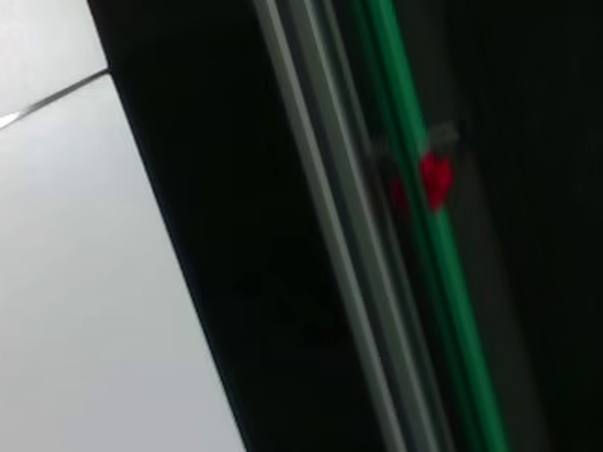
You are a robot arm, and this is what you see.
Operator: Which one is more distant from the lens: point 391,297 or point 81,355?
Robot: point 391,297
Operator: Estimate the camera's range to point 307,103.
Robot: approx. 2.0 metres
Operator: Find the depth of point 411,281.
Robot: approx. 2.2 metres
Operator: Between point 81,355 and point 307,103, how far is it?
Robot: approx. 1.3 metres
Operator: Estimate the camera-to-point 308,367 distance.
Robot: approx. 2.3 metres
